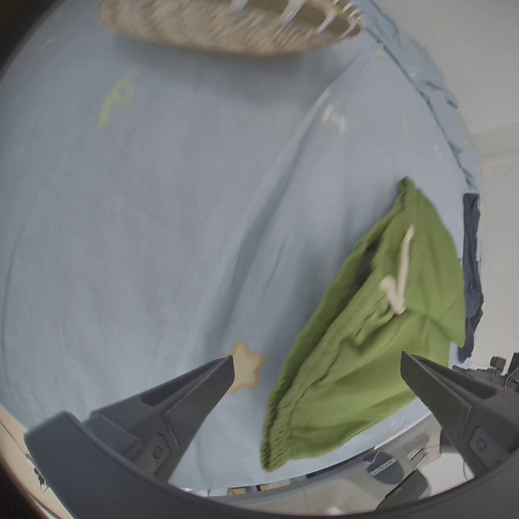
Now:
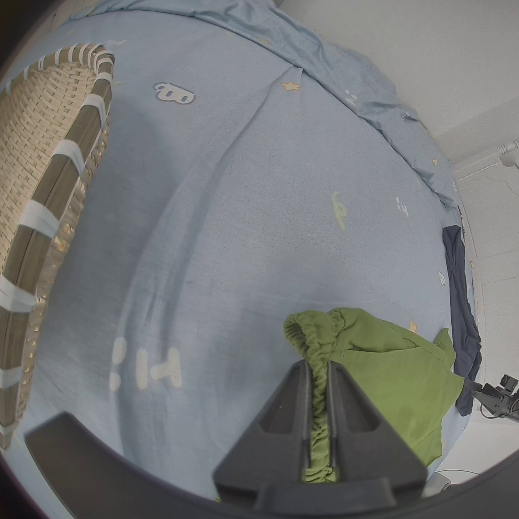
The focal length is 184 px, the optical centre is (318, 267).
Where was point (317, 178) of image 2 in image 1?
[396, 105]
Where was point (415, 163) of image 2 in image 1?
[450, 137]
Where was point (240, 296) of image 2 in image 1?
[368, 124]
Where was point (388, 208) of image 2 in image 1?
[430, 147]
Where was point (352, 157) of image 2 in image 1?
[412, 107]
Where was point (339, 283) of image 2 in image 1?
[406, 157]
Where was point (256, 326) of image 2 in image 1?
[374, 140]
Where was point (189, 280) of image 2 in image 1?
[350, 103]
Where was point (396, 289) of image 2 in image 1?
[432, 192]
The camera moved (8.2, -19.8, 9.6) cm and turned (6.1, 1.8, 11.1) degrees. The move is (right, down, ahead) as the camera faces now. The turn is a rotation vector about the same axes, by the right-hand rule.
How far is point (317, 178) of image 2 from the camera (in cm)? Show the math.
Match in image 1: (396, 105)
Lens distortion: too large to triangulate
Depth by eye ≈ 20.8 cm
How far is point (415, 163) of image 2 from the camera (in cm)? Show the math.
Match in image 1: (450, 137)
Lens distortion: too large to triangulate
Depth by eye ≈ 47.9 cm
